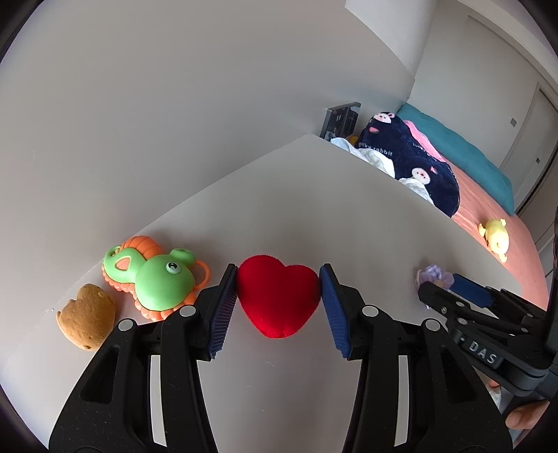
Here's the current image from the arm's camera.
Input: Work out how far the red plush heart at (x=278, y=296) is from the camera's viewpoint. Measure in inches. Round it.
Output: 4 in
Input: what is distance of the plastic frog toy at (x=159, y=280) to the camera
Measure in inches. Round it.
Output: 4 in
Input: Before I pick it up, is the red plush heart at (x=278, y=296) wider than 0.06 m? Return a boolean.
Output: False
